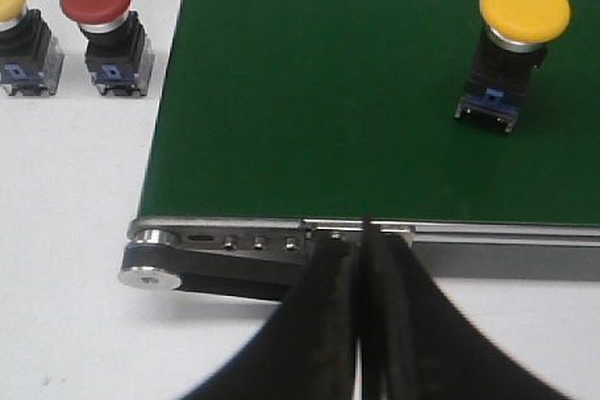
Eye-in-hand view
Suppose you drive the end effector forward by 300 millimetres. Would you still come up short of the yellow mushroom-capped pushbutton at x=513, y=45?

No.

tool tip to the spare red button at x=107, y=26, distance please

297 millimetres from the fingertips.

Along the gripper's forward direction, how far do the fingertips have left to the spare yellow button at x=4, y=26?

Roughly 265 millimetres ahead of the tips.

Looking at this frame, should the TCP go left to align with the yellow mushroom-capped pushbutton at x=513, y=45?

No.

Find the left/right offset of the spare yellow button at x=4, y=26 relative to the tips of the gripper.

About 191 millimetres to the left.

